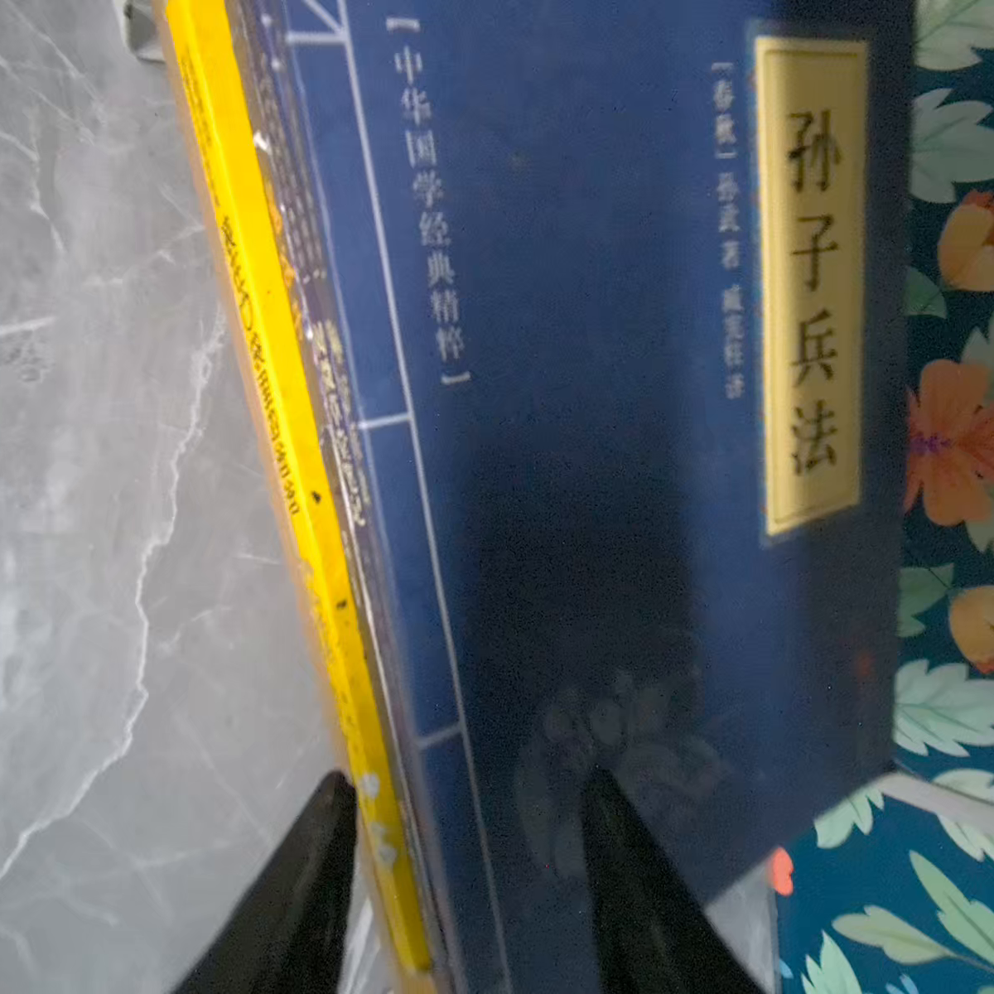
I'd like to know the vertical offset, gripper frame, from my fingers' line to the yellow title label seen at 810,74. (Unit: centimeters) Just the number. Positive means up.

10.5

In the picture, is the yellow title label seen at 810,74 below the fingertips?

No

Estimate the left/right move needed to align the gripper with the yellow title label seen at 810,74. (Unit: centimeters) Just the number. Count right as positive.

6.9

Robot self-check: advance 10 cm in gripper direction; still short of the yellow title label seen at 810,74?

No

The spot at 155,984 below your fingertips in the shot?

Yes

